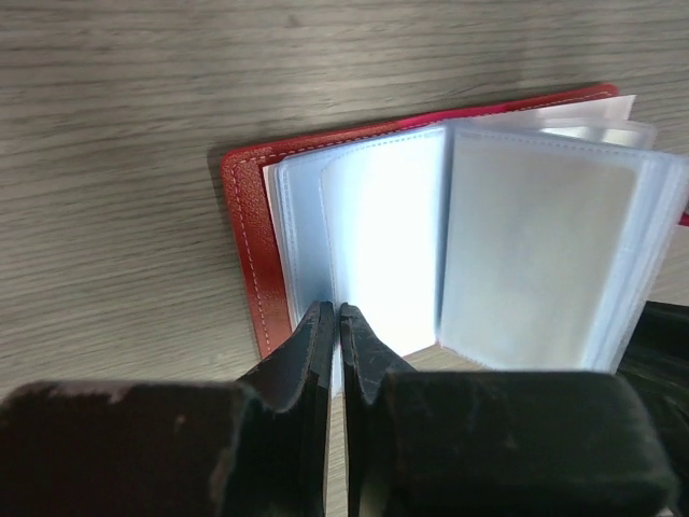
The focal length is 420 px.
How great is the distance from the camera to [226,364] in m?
0.157

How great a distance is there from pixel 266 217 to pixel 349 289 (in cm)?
4.4

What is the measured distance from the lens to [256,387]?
0.075 metres

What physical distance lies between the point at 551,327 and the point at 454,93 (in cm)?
8.7

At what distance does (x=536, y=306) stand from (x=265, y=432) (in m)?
0.126

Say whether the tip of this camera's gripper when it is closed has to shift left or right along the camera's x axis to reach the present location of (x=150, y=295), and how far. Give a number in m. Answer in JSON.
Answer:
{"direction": "left", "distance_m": 0.058}

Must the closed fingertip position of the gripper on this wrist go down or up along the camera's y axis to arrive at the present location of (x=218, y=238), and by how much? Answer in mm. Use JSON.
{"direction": "up", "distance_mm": 25}

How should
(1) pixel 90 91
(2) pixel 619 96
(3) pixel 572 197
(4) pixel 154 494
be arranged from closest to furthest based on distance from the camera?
(4) pixel 154 494
(1) pixel 90 91
(3) pixel 572 197
(2) pixel 619 96

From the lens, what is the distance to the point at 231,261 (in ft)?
0.455

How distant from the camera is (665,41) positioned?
0.173 meters

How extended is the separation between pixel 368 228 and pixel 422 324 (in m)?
0.056

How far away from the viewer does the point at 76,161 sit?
0.108 metres

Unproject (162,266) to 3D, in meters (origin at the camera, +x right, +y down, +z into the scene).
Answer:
(-0.057, 0.002, 0.130)

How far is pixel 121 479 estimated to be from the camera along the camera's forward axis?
1.16 inches

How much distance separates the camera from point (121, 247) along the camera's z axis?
122 millimetres

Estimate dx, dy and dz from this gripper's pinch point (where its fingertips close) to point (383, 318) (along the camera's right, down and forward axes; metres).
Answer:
(0.019, 0.005, 0.023)

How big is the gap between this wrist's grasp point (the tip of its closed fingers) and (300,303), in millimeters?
13

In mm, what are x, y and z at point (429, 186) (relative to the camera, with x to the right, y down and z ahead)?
(30, -27, 152)

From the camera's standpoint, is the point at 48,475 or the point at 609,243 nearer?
the point at 48,475

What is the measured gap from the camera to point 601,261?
125mm

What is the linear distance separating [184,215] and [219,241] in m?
0.014

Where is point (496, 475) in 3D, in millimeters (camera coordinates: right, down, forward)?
(11, 15, 30)

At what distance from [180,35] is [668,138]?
0.721ft

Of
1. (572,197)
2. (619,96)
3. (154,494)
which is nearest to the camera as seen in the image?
(154,494)

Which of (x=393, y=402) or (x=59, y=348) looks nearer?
(x=393, y=402)

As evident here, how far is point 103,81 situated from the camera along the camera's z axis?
0.103 meters
